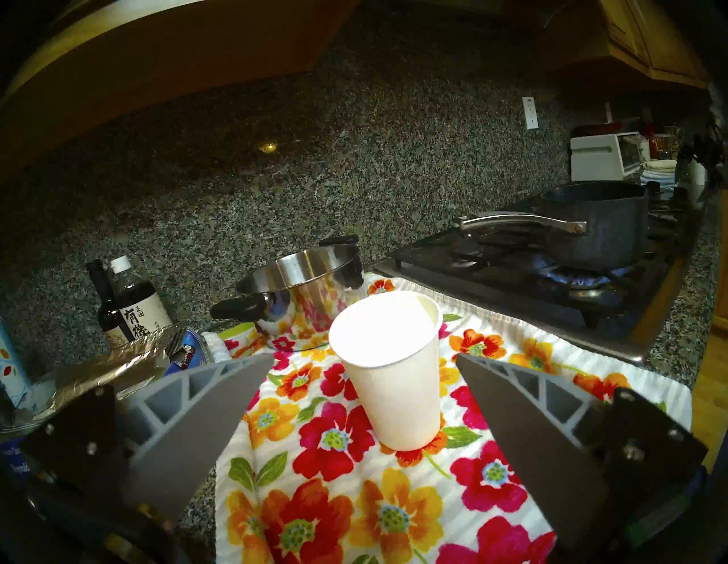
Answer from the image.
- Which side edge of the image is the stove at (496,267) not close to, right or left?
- left
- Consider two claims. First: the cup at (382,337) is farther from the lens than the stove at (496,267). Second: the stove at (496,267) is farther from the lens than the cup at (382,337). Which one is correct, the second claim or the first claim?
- the second claim
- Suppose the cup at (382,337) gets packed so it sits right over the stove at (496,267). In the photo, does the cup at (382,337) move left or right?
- right
